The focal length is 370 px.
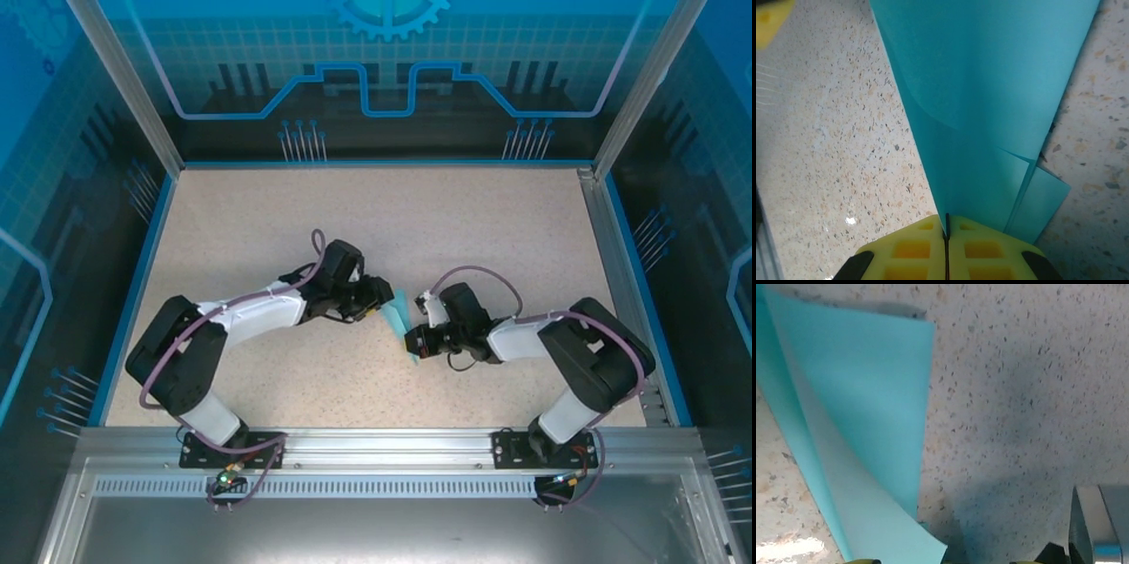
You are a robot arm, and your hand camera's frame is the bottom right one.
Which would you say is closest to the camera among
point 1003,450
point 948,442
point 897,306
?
point 897,306

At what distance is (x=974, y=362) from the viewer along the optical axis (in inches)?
7.57

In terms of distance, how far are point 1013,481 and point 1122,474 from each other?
19.0 centimetres

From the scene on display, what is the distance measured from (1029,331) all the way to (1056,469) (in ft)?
0.365

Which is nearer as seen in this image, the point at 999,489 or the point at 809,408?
the point at 809,408

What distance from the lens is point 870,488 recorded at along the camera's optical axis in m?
0.156

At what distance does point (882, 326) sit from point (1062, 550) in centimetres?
14.7

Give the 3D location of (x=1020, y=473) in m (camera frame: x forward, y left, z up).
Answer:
(0.244, -0.051, -0.032)

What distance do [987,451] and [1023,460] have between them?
0.039 meters

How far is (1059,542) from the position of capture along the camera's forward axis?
1.013 feet

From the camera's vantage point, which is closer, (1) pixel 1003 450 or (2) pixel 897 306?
(2) pixel 897 306

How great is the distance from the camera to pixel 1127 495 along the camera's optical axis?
14.5 centimetres

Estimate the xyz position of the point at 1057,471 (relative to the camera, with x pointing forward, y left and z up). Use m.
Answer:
(0.278, -0.086, -0.036)

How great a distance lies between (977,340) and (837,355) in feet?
0.254

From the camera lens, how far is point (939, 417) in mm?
183

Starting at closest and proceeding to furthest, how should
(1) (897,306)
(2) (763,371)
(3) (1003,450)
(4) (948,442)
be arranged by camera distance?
(2) (763,371) < (1) (897,306) < (4) (948,442) < (3) (1003,450)

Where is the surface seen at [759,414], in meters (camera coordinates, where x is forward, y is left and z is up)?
(0.125, 0.062, 0.003)

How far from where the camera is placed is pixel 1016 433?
0.231 metres

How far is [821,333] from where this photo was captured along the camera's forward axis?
13.4 cm

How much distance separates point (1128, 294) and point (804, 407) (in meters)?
0.268

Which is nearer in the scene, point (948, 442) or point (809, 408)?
point (809, 408)

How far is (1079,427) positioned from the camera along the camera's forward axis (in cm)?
28.7

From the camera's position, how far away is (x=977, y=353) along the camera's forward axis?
19.2 cm
